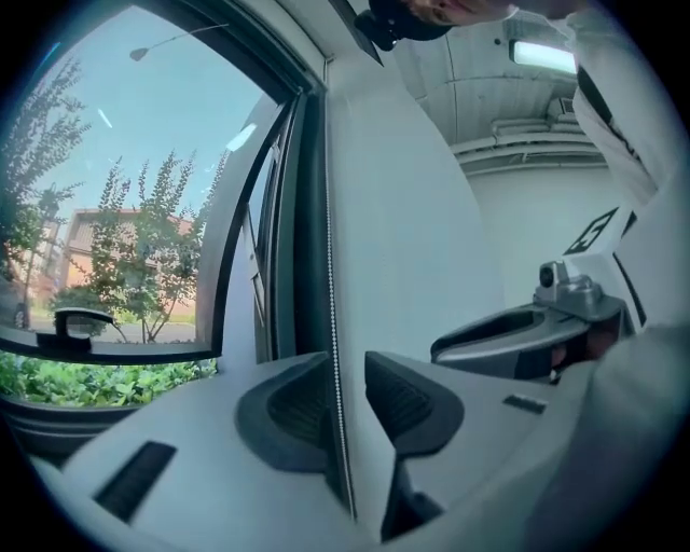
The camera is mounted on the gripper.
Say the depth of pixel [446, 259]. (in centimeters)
That's 19 centimeters.
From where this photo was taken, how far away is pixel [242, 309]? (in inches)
It's about 13 inches away.
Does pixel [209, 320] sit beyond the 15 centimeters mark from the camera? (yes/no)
yes
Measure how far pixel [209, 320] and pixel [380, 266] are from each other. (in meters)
Around 0.37 meters.
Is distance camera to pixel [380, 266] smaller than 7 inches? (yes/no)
no
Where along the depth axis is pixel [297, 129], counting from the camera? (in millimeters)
298 millimeters, roughly.
